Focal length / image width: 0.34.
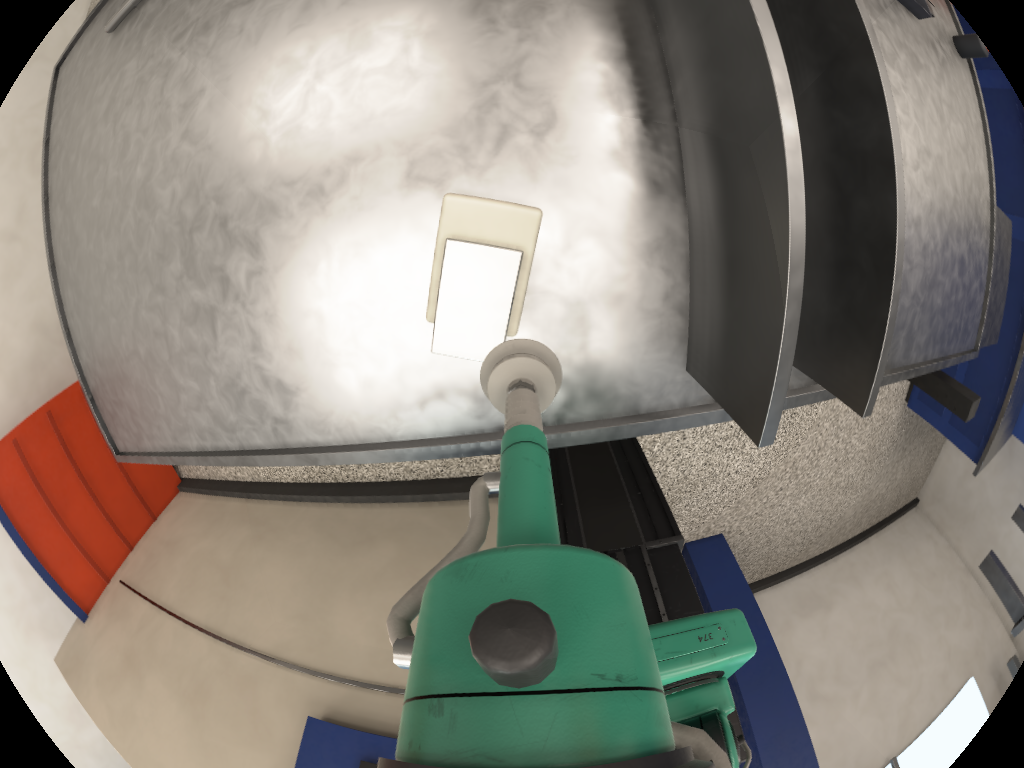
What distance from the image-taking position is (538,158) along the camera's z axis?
1.298 ft

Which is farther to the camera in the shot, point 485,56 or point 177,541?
point 177,541

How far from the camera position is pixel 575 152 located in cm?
39.0

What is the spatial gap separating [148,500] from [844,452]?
509.3 cm

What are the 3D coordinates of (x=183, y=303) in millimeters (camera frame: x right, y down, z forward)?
(-653, -160, 466)

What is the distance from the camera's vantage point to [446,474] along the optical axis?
1.712m

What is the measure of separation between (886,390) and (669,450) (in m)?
1.937

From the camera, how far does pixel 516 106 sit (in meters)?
0.362

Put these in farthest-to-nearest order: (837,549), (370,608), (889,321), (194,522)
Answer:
1. (837,549)
2. (194,522)
3. (370,608)
4. (889,321)

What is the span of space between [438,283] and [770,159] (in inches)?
16.34

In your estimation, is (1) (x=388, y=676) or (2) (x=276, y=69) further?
(1) (x=388, y=676)

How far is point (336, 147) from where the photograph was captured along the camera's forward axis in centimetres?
37.7

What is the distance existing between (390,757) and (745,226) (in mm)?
1364

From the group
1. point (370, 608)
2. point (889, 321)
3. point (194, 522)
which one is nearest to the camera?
point (889, 321)

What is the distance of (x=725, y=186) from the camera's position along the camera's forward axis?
30.7 centimetres

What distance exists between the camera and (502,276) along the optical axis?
43.2 cm

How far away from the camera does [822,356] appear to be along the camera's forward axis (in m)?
0.401

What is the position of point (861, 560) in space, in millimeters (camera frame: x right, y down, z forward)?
(3785, 1911, 2073)

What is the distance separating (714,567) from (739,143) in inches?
91.50

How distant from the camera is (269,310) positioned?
483 millimetres

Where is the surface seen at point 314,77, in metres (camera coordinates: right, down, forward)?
(-0.294, -0.457, 0.319)

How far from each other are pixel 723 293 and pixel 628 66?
34.6 centimetres

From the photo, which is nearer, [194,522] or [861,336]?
[861,336]
